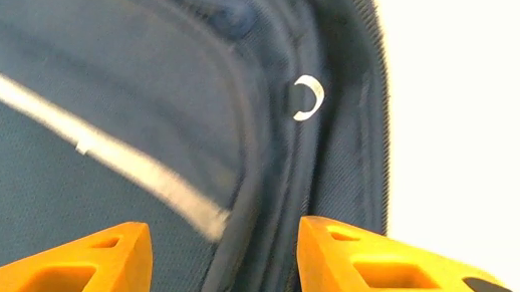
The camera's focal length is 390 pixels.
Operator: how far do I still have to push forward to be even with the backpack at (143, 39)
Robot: Estimated 6.2 cm.
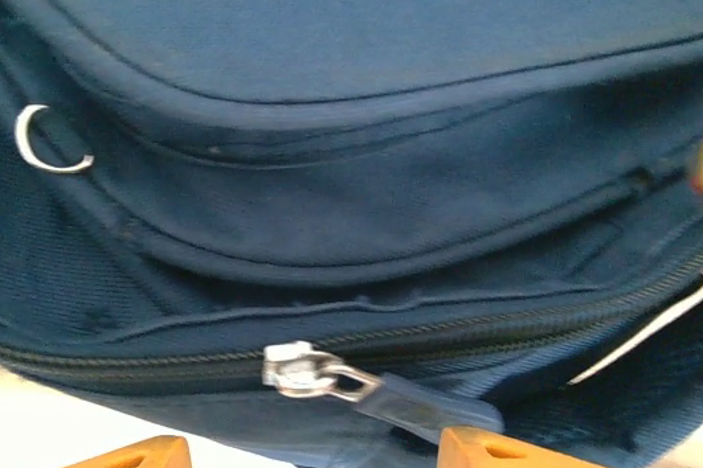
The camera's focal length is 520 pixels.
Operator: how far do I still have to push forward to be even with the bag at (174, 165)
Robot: Estimated 3.3 cm.
